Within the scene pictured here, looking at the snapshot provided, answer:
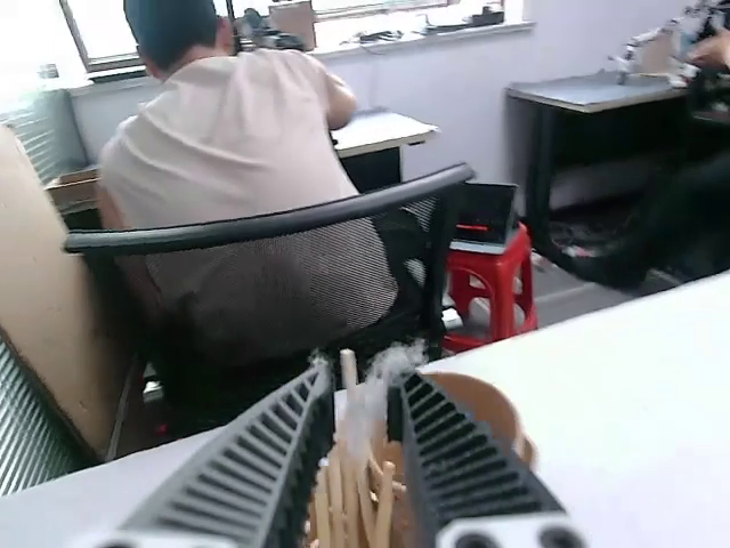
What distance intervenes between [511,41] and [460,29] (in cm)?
23.5

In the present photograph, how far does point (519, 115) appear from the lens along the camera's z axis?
2417 millimetres

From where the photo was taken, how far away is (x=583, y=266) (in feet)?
6.927

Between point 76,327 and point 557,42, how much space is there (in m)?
2.193

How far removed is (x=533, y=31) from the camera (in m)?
2.255

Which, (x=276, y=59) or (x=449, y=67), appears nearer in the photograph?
(x=276, y=59)

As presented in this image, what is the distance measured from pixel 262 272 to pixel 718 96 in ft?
6.641

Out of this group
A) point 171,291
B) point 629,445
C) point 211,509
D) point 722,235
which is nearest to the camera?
point 211,509

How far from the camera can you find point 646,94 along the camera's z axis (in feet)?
6.430

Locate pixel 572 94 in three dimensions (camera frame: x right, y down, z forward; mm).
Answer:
(866, -686, 2062)

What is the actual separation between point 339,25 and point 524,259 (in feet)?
4.179

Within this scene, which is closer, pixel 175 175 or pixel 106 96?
pixel 175 175

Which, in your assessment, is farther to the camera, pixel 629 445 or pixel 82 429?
pixel 82 429

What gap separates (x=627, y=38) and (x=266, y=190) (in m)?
2.268

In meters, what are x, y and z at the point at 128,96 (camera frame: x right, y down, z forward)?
(-0.866, -0.660, 2.008)

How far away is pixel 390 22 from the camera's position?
87.75 inches

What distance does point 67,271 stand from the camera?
1380mm

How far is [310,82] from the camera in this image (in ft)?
3.039

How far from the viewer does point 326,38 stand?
86.90 inches

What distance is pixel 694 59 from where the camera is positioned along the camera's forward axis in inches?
76.20

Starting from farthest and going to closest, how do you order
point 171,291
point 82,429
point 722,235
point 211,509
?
point 722,235, point 82,429, point 171,291, point 211,509

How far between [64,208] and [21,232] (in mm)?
386

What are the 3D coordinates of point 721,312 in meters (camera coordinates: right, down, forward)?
(0.401, 0.048, 0.566)
